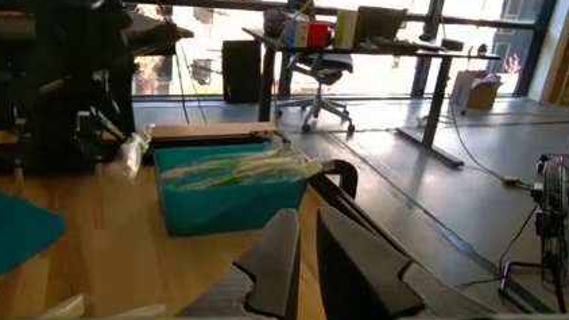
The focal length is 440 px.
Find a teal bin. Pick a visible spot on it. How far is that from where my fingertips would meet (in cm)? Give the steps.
Where the fingertips would meet: pixel (314, 222), depth ≈ 10.9 cm
Teal bin: pixel (216, 209), depth ≈ 52.2 cm
Ahead = object depth - fingertip depth = 52.2 - 10.9 = 41.3 cm
Right of the fingertips ≈ -7.6 cm
Down from the fingertips ≈ 5.5 cm
Distance = √(ahead² + right² + down²) = √(41.3² + (-7.6)² + 5.5²) = 42.4 cm
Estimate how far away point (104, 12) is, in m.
0.413
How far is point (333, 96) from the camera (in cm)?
410.0
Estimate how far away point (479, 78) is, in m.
4.208
